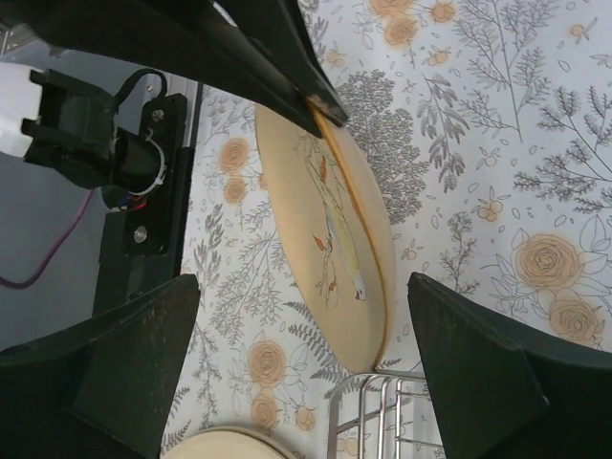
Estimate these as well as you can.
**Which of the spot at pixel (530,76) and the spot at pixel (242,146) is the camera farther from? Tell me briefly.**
The spot at pixel (242,146) is farther.

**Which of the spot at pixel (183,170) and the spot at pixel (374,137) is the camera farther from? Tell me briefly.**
The spot at pixel (183,170) is farther.

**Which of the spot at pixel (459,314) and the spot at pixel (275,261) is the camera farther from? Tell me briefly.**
The spot at pixel (275,261) is farther.

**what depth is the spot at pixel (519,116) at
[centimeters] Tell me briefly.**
Approximately 28.7 centimeters.

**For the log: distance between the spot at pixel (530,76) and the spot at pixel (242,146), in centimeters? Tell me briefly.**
It's about 26.9 centimeters.

